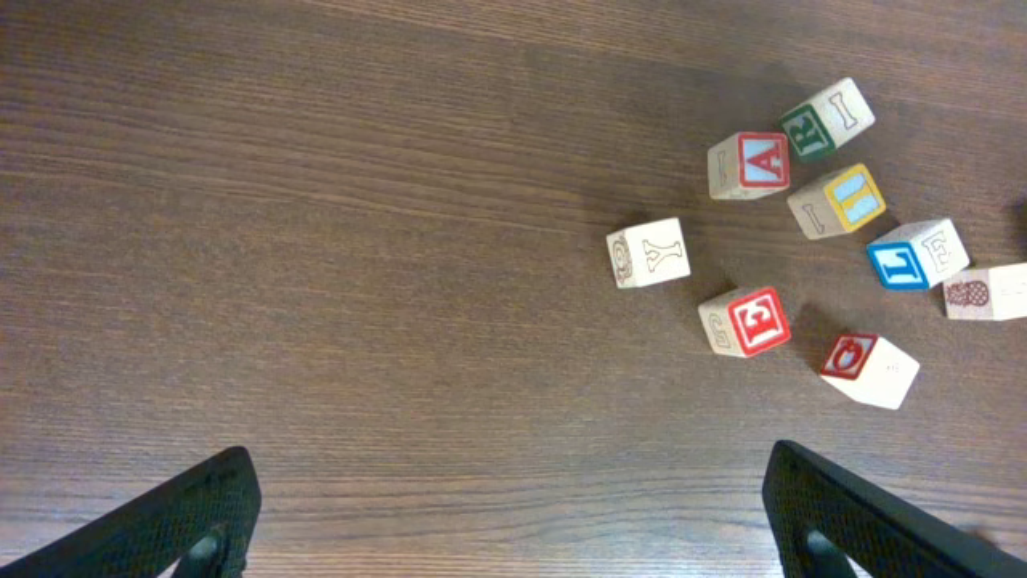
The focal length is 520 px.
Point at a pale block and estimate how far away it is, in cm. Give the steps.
Position in the image: (647, 246)
Edges: (611, 262), (684, 245)
Span in the image = √((684 - 611)² + (262 - 245)²) = 75 px
True span ≈ 3.9 cm
Distance = focal length · true span / span in the image = 520 · 3.9 / 75 = 27.0 cm
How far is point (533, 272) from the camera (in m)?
0.285
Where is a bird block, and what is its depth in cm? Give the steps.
Position in the image: (832, 118)
Edges: (812, 96), (841, 145)
Span in the image = √((841 - 812)² + (145 - 96)²) = 57 px
True span ≈ 3.1 cm
Distance = focal length · true span / span in the image = 520 · 3.1 / 57 = 28.3 cm
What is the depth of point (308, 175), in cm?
26.9
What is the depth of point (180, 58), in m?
0.262
